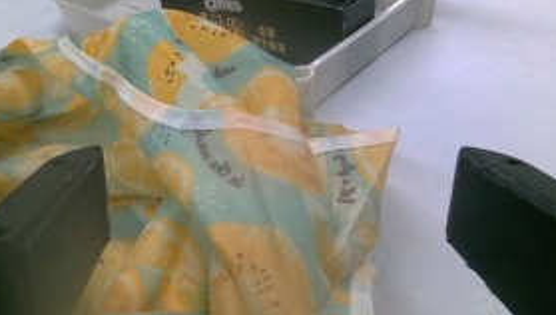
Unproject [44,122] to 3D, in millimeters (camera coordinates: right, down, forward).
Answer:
(-119, -18, 211)

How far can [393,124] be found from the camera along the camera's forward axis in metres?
0.275

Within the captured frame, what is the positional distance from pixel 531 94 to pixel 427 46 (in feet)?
0.273

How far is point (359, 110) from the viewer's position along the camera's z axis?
0.943 feet

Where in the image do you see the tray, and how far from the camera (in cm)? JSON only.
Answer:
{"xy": [373, 22], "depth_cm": 30.5}

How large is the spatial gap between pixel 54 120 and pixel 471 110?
0.244 m

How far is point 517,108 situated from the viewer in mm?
279

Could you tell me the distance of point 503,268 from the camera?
84 mm

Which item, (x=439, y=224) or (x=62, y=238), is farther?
(x=439, y=224)

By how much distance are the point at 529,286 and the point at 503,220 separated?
0.037 ft

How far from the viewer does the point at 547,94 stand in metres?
0.287

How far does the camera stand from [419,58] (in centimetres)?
32.9

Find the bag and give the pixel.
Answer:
(196,202)

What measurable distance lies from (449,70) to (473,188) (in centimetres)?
25.0

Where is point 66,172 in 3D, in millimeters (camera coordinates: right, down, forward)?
(-42, 3, 83)

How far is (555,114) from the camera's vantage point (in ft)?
0.895

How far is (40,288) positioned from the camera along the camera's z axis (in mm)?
66

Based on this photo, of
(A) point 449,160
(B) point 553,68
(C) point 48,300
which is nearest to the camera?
(C) point 48,300

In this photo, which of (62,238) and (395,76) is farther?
(395,76)
